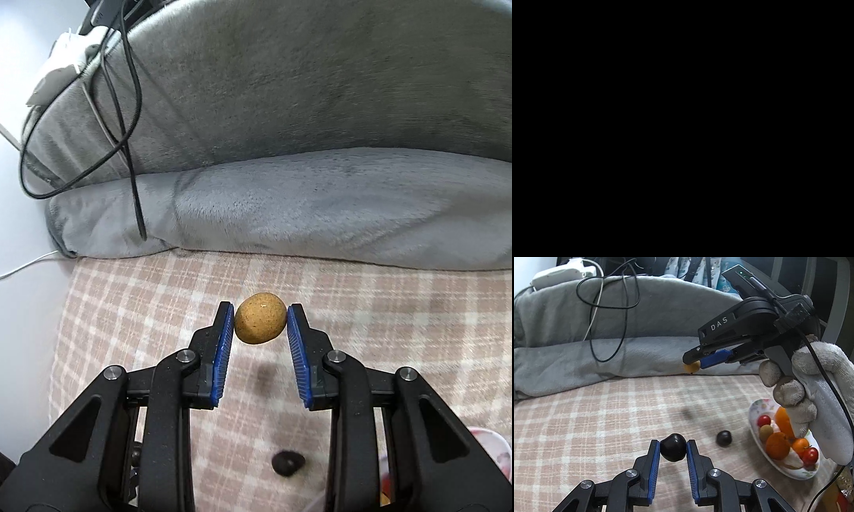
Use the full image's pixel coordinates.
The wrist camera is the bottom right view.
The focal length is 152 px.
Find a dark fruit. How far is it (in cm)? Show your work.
Position in the image: (673, 448)
Opposite edges: (673, 433), (673, 462)
Apparent size = 462 - 433 = 29 px
True size: about 2.6 cm
Depth = focal length * true size / apparent size = 152 * 2.6 / 29 = 13.6 cm
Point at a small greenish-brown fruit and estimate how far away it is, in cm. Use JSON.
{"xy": [766, 431], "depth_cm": 20.2}
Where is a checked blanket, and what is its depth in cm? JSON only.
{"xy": [578, 428], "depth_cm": 18.5}
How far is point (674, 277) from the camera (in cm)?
26.0
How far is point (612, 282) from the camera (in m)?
0.191
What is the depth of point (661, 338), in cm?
28.7
